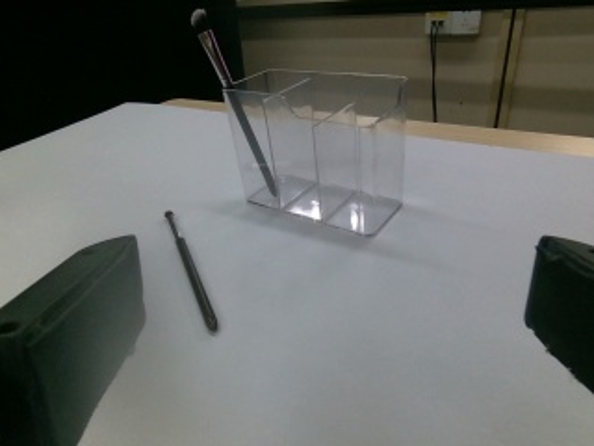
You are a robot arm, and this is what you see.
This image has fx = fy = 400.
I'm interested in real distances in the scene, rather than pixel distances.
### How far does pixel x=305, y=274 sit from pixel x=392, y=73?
About 142.0cm

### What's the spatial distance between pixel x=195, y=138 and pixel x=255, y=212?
About 21.7cm

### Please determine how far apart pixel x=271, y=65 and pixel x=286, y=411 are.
About 173.0cm

